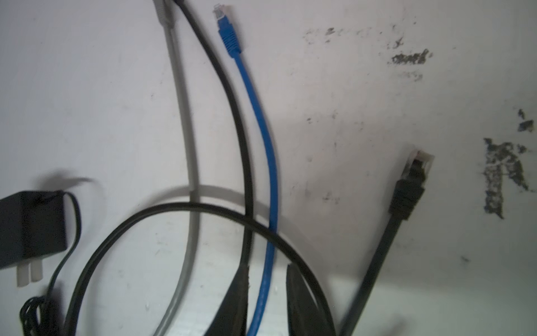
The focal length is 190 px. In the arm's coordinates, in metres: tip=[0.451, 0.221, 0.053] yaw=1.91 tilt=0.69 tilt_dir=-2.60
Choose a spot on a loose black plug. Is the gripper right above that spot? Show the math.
Loose black plug: at (418, 167)
Where the gripper would land: (273, 255)
Gap right in the image ≈ 0.095 m
Gap up in the image ≈ 0.053 m
Image right, in the arm's axes = (cos(yaw), sin(yaw)) = (cos(1.91), sin(1.91)) = (-0.333, 0.943)
Image up, in the arm's axes = (-sin(yaw), cos(yaw)) = (-0.943, -0.333)
Move = gap right * image right + gap up * image up = 0.095 * (-0.333, 0.943) + 0.053 * (-0.943, -0.333) = (-0.082, 0.072) m
New position = tip + move = (0.451, 0.221) + (-0.082, 0.072) = (0.369, 0.293) m
Distance to move = sqrt((-0.082)^2 + 0.072^2) = 0.109 m
Lined up (within 0.02 m)? 0.109 >= 0.02, so no
